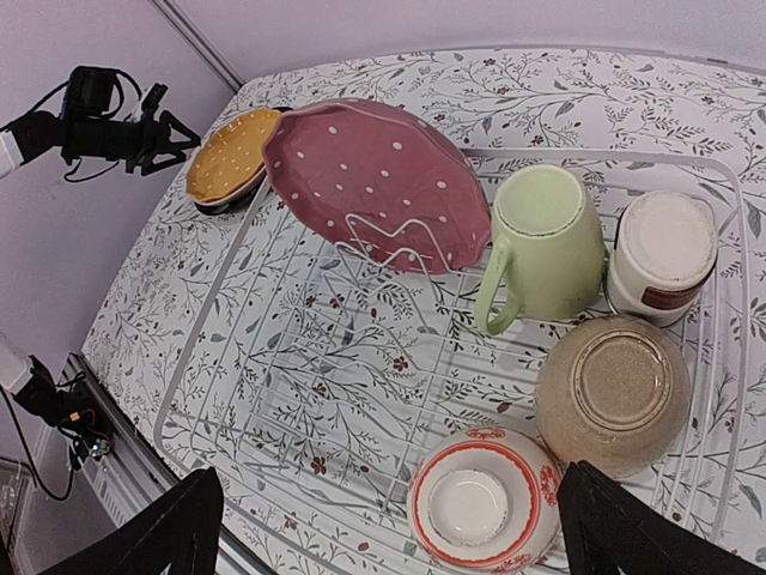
Farther from the gripper's fingertips: the tan bowl near (613, 382) or the white dish rack near (357, 362)?
=> white dish rack
Which way along the left-right axis of the frame is the hand from the pale green cup?
=> left
Would getting the pale green cup to the white dish rack near (357, 362) involve moving it closer to the camera or farther from the camera?
=> farther
Within the camera frame, is the tan bowl near (613, 382) situated up or down from the pale green cup?
=> down
